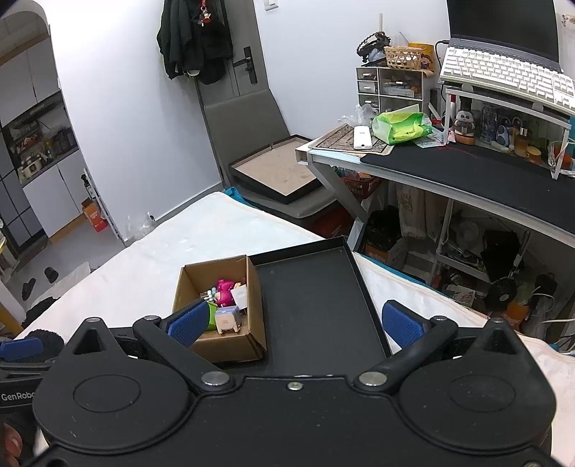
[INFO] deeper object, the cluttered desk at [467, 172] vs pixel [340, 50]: Pixel [340, 50]
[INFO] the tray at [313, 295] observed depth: 538 mm
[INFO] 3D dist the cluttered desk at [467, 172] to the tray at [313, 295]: 394 mm
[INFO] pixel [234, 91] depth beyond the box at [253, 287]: 820 mm
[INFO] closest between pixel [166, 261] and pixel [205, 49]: Pixel [166, 261]
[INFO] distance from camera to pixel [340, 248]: 625 mm
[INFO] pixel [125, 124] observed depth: 1287 mm
